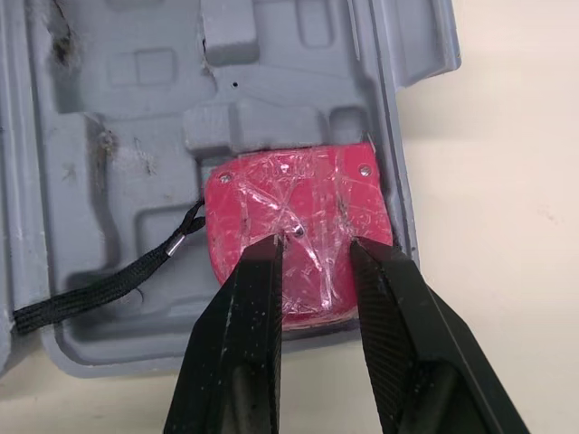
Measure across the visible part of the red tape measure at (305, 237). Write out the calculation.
Real span ≈ 5.5 cm
Endpoints: (209, 251), (390, 226)
Apparent span = √((390 − 209)² + (251 − 226)²) = 183 px
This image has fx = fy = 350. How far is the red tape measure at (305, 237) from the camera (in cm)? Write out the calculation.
Distance from the camera = focal length × real span ÷ apparent span = 350 × 5.5 ÷ 183 = 10.5 cm
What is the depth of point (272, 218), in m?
0.104
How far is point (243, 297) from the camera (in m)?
0.069
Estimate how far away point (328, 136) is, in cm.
12.9
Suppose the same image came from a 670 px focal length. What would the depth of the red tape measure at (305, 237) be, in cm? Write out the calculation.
Distance from the camera = focal length × real span ÷ apparent span = 670 × 5.5 ÷ 183 = 20.1 cm
